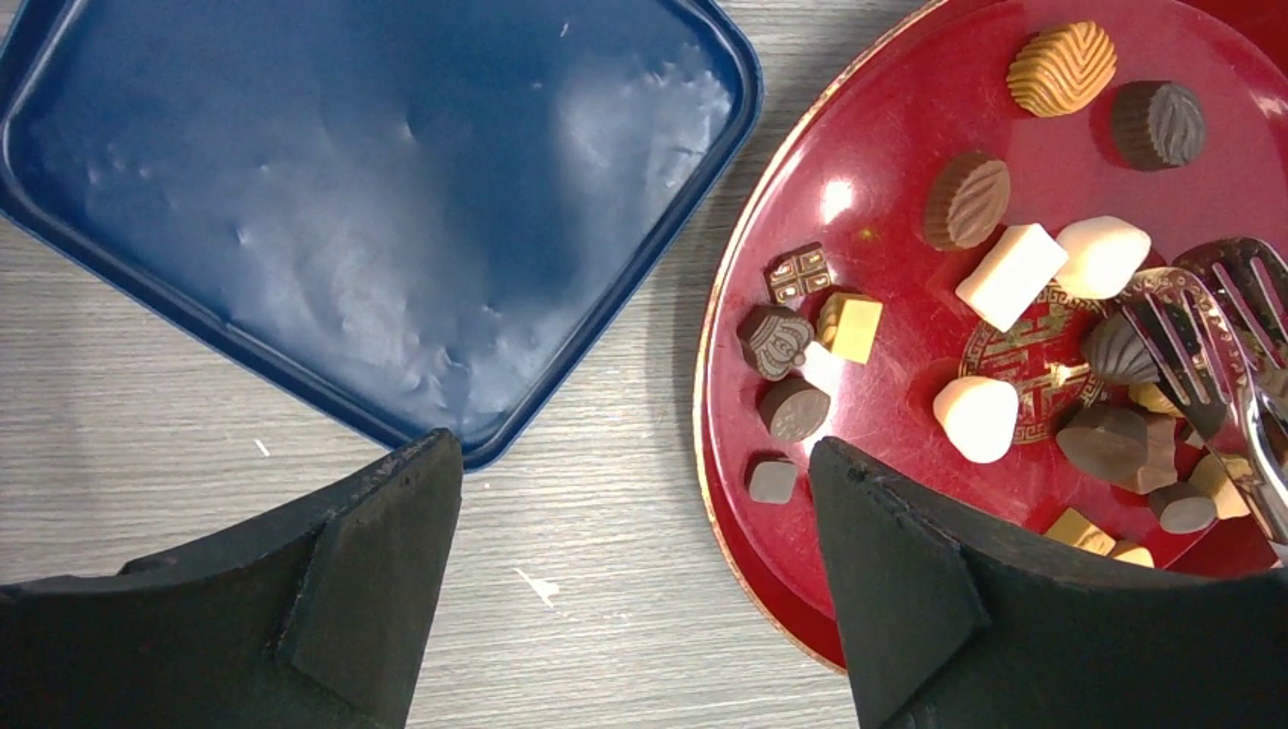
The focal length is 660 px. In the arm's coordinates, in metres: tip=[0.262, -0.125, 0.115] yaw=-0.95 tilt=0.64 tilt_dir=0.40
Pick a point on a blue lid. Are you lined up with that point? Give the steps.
Blue lid: at (386, 183)
Where the gripper would land, going straight down: (594, 354)
Error right in the picture ≈ -0.069 m
Error up in the picture ≈ 0.060 m
Picture right, in the arm's axes = (cos(yaw), sin(yaw)) = (cos(-0.95), sin(-0.95)) = (0.582, -0.813)
Picture up, in the arm's axes = (-sin(yaw), cos(yaw)) = (0.813, 0.582)
Move = error right × picture right + error up × picture up = -0.069 × (0.582, -0.813) + 0.060 × (0.813, 0.582) = (0.009, 0.091) m
Goal = tip + move = (0.262, -0.125) + (0.009, 0.091) = (0.271, -0.034) m
Length of the move = √(0.009² + 0.091²) = 0.091 m
Lined up (within 0.02 m)? 0.091 ≥ 0.02, so no
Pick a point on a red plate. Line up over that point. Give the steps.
Red plate: at (919, 107)
Where the gripper would land, going straight down: (594, 354)
Error right in the picture ≈ 0.118 m
Error up in the picture ≈ 0.088 m
Picture right, in the arm's axes = (cos(yaw), sin(yaw)) = (cos(-0.95), sin(-0.95)) = (0.582, -0.813)
Picture up, in the arm's axes = (-sin(yaw), cos(yaw)) = (0.813, 0.582)
Move = error right × picture right + error up × picture up = 0.118 × (0.582, -0.813) + 0.088 × (0.813, 0.582) = (0.140, -0.045) m
Goal = tip + move = (0.262, -0.125) + (0.140, -0.045) = (0.402, -0.170) m
Length of the move = √(0.140² + (-0.045)²) = 0.147 m
Lined up already (within 0.02 m)? 0.147 ≥ 0.02, so no
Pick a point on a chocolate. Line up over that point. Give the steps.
Chocolate: at (1161, 125)
Where the gripper would land, going straight down: (594, 354)
Error right in the picture ≈ 0.204 m
Error up in the picture ≈ 0.081 m
Picture right, in the arm's axes = (cos(yaw), sin(yaw)) = (cos(-0.95), sin(-0.95)) = (0.582, -0.813)
Picture up, in the arm's axes = (-sin(yaw), cos(yaw)) = (0.813, 0.582)
Move = error right × picture right + error up × picture up = 0.204 × (0.582, -0.813) + 0.081 × (0.813, 0.582) = (0.185, -0.119) m
Goal = tip + move = (0.262, -0.125) + (0.185, -0.119) = (0.447, -0.244) m
Length of the move = √(0.185² + (-0.119)²) = 0.220 m
Lined up already (within 0.02 m)? 0.220 ≥ 0.02, so no
